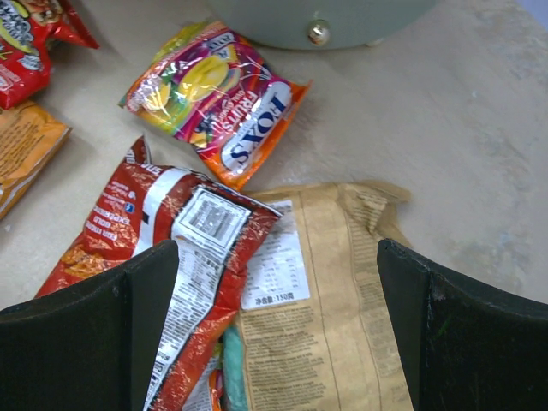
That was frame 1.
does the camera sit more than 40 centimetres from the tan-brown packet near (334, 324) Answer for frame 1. no
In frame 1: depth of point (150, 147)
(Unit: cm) 34.2
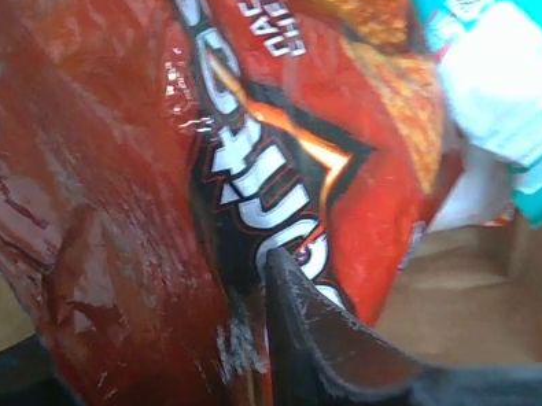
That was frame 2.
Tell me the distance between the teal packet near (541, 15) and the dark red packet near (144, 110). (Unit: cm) 16.9
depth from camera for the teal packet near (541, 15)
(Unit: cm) 20.7
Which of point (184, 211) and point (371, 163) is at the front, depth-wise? point (184, 211)
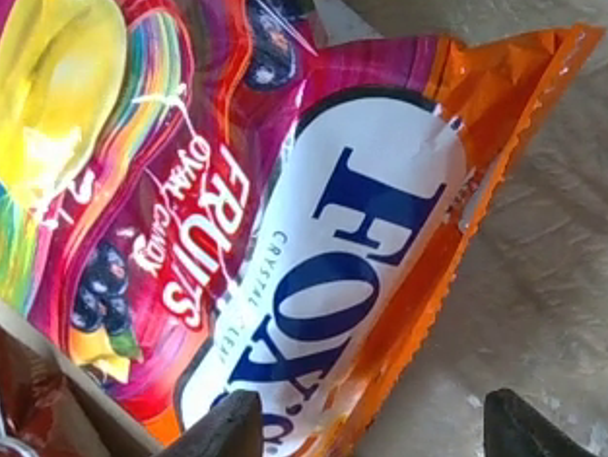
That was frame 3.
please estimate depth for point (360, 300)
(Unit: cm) 14.2
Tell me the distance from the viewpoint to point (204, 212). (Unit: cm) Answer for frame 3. 14.8
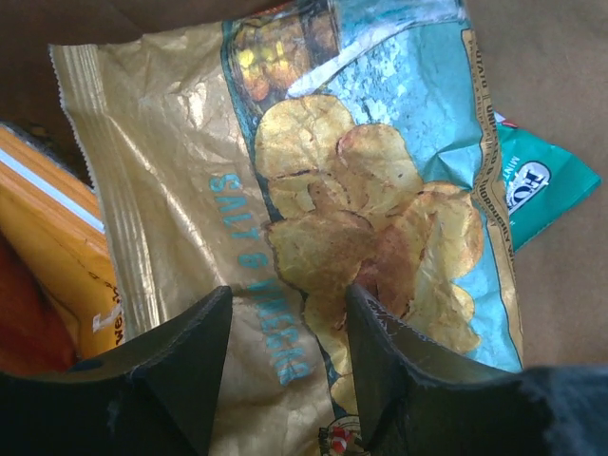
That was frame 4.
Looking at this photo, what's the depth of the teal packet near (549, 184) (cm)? 19.0
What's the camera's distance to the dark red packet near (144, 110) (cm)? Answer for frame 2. 11.8
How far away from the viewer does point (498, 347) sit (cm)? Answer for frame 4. 12.5
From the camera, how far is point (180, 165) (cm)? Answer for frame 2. 12.3
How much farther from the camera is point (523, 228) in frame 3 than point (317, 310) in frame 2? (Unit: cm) 5.6
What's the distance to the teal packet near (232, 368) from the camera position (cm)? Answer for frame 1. 28.3
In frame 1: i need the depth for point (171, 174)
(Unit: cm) 28.9
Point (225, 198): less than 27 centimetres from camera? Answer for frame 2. yes
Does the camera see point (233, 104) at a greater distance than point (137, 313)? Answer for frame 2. yes
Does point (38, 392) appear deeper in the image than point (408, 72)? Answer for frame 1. no
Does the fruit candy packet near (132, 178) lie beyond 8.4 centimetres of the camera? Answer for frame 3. yes
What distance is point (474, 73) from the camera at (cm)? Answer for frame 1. 40.0
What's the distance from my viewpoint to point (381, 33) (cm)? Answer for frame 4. 11.0
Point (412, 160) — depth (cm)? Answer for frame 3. 12.5
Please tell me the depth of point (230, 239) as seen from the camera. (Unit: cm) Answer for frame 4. 12.5
